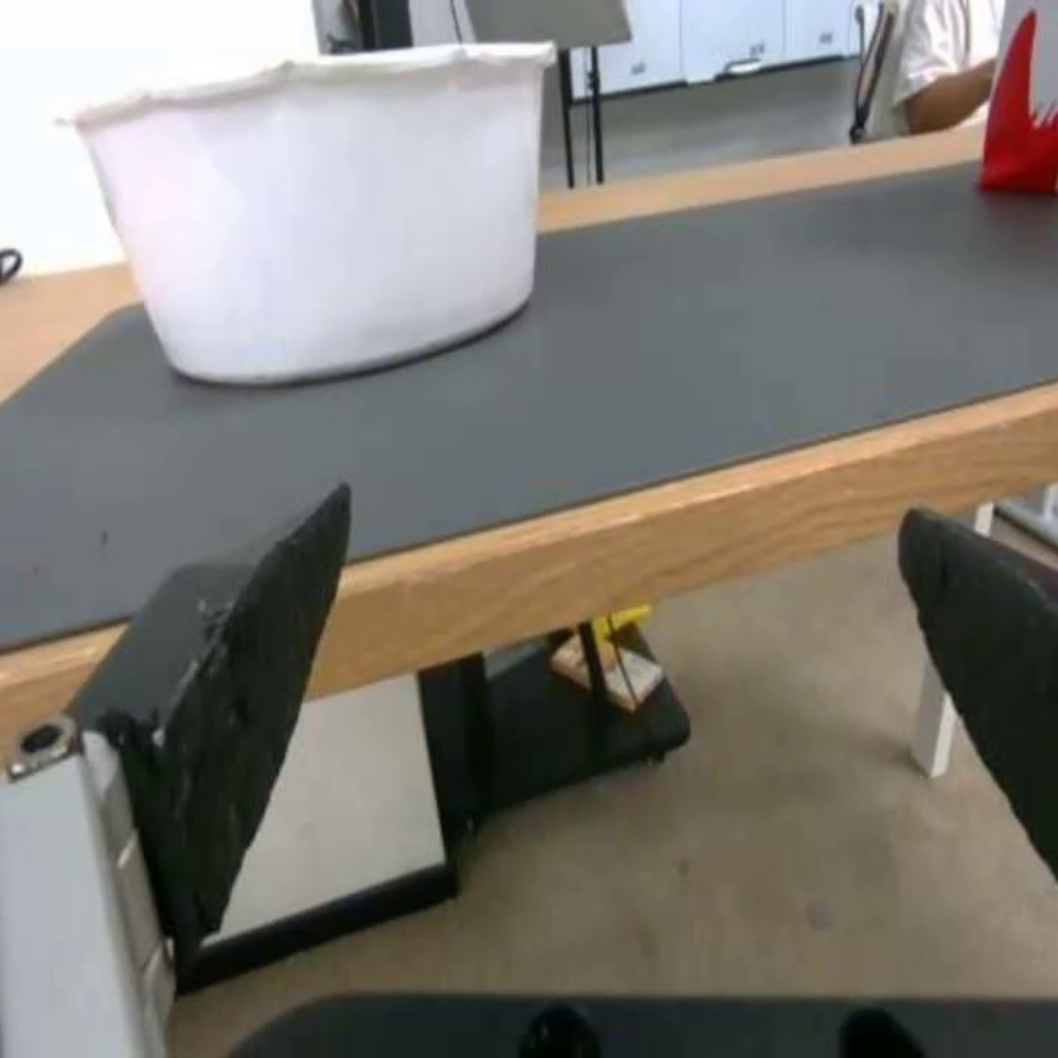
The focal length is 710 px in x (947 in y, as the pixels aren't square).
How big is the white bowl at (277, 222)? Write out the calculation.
Real size ≈ 18.6 cm
Opposite edges: (123, 246), (536, 184)
Size in the image = √((536 - 123)² + (246 - 184)²) = 418 px
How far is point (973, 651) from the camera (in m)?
0.10
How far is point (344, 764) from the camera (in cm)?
100.5
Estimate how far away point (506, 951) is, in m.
1.01
